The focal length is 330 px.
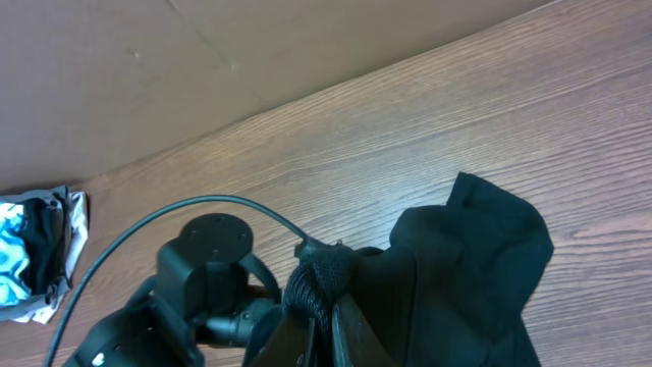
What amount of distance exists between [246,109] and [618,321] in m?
0.68

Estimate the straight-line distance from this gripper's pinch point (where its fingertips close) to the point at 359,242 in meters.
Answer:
0.46

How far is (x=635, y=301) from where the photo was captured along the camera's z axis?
0.41 meters

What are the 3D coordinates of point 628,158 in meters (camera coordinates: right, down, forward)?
(0.427, -0.033, 0.458)

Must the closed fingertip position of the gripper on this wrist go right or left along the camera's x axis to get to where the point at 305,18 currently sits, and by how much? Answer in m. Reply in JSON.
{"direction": "left", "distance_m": 0.028}

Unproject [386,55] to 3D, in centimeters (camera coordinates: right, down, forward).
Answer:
(12.1, -24.1, 62.8)

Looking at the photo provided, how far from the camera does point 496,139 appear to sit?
52.5cm

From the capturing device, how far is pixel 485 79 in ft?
1.85

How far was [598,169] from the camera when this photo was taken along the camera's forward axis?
465mm

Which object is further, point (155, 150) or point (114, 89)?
point (155, 150)

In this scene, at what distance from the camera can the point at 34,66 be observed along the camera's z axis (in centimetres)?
48.0

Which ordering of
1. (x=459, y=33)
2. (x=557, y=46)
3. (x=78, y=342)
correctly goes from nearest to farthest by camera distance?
1. (x=557, y=46)
2. (x=459, y=33)
3. (x=78, y=342)

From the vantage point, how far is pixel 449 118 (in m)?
0.56

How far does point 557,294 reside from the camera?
0.43m

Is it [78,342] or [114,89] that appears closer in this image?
[114,89]

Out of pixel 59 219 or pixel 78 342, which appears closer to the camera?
pixel 78 342

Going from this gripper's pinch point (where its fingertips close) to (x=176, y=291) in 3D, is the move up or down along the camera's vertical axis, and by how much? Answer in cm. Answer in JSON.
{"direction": "down", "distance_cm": 4.3}

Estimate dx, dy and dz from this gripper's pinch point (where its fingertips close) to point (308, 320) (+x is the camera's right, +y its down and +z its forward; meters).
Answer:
(-0.003, -0.005, -0.024)

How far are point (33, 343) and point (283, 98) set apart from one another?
742 millimetres

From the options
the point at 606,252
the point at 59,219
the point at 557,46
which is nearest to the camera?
the point at 606,252

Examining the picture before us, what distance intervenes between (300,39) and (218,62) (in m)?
0.14

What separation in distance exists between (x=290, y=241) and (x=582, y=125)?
492mm

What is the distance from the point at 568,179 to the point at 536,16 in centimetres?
30.4

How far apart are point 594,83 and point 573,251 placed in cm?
26.7

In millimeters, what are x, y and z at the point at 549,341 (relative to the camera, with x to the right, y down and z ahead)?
(291, 204, 419)

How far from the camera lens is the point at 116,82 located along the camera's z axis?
540 millimetres

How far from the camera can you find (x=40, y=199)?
0.70 metres
